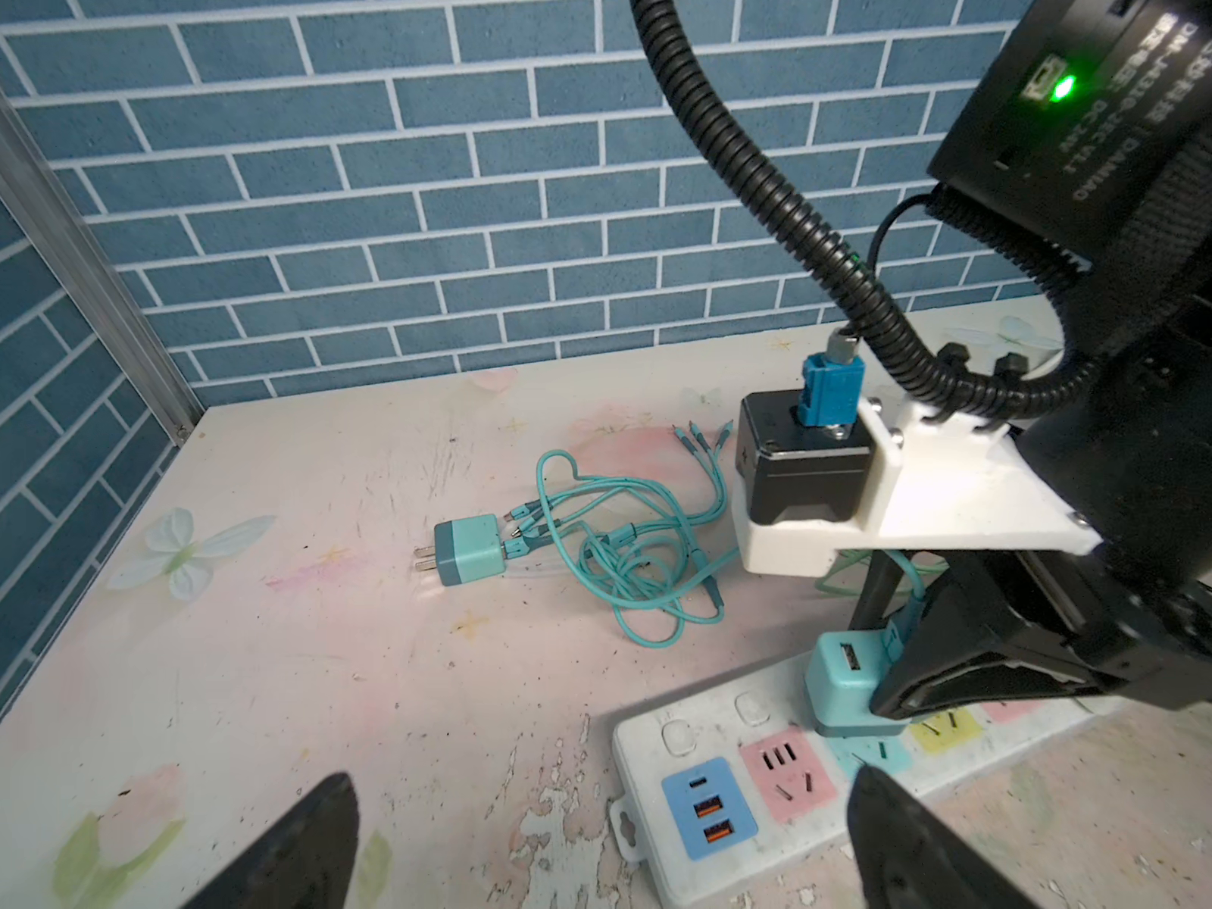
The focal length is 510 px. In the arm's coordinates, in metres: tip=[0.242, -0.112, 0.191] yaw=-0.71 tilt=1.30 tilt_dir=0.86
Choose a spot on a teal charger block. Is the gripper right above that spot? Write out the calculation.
Teal charger block: at (848, 667)
Spot straight below the gripper: below the image
Gap right in the image ~ 0.097 m
Gap up in the image ~ 0.067 m
Image right, in the arm's axes = (cos(yaw), sin(yaw)) = (cos(-0.71), sin(-0.71)) = (0.758, -0.652)
Image up, in the arm's axes = (-sin(yaw), cos(yaw)) = (0.652, 0.758)
Move = gap right * image right + gap up * image up = 0.097 * (0.758, -0.652) + 0.067 * (0.652, 0.758) = (0.117, -0.012) m
Target = tip + move = (0.242, -0.112) + (0.117, -0.012) = (0.359, -0.124) m
Distance to move = sqrt(0.117**2 + (-0.012)**2) = 0.118 m
Lined up (within 0.02 m)? 0.118 >= 0.02, so no
